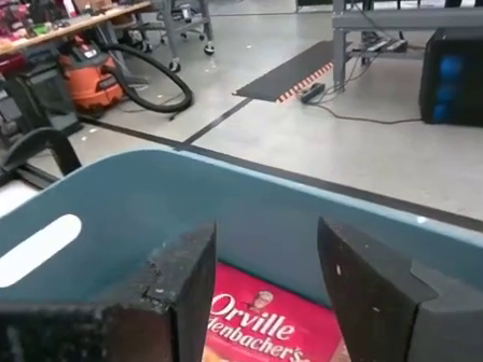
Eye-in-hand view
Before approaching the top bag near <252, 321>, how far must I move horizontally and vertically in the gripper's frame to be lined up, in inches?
right 0.1 in; down 4.0 in
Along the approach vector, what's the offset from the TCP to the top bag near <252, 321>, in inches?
2.7 in
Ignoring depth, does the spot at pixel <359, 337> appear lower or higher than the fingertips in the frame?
lower
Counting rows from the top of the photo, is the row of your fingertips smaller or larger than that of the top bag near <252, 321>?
smaller
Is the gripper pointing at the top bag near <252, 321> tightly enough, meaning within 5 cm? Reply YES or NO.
NO
